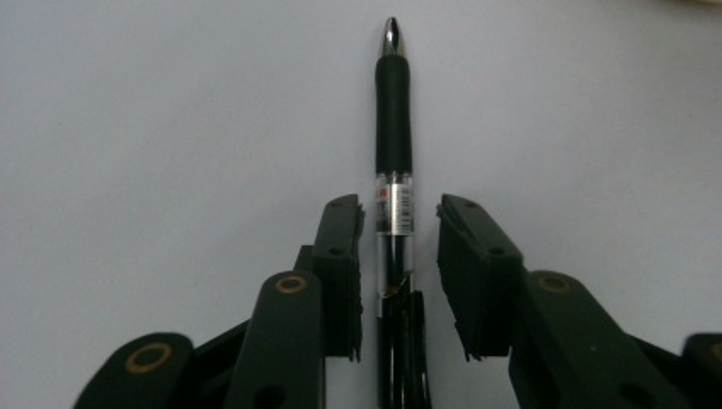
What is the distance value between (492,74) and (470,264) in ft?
0.261

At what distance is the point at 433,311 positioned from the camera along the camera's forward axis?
0.116 m

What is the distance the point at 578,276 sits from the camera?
115 mm

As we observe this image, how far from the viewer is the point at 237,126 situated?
0.129 m

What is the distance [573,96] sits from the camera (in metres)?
0.125

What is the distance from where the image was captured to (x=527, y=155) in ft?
0.400

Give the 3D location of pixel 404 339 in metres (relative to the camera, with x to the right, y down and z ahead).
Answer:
(0.012, 0.039, 0.105)

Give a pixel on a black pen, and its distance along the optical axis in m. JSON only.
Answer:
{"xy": [394, 128], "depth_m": 0.115}

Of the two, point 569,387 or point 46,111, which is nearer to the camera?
point 569,387

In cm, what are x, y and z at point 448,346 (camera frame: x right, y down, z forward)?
(2.7, 4.4, 11.4)

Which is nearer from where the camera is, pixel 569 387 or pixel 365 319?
pixel 569 387

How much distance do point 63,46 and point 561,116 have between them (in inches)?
7.17

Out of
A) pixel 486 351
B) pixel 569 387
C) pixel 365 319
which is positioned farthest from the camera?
pixel 365 319

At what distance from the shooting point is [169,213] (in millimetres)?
125

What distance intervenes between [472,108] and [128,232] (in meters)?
0.124

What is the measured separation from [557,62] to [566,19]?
0.055 ft

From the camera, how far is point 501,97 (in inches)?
4.95

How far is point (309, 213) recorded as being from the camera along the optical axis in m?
0.122
